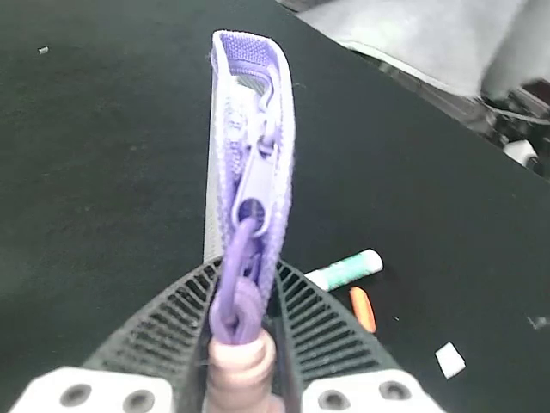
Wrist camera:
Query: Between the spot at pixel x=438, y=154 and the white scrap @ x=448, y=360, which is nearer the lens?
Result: The white scrap @ x=448, y=360
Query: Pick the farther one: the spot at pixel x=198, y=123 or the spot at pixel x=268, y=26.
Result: The spot at pixel x=268, y=26
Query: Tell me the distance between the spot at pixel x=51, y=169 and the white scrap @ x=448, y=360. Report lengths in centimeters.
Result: Roughly 41.0 cm
